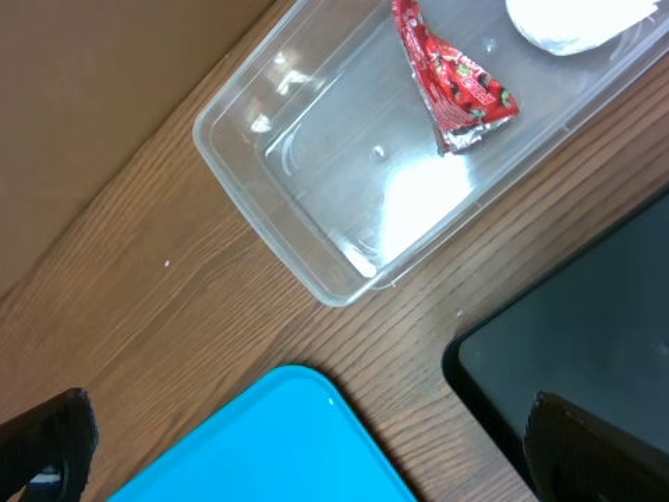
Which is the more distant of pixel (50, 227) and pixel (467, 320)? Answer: Pixel (50, 227) lies farther out.
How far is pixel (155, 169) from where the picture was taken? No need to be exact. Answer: Around 479 mm.
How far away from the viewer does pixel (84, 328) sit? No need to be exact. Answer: 508 mm from the camera.
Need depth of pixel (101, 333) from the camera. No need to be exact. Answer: It's roughly 500 mm from the lens.
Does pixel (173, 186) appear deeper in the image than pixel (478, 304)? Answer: Yes
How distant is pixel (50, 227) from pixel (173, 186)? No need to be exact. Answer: I'd say 156 mm.
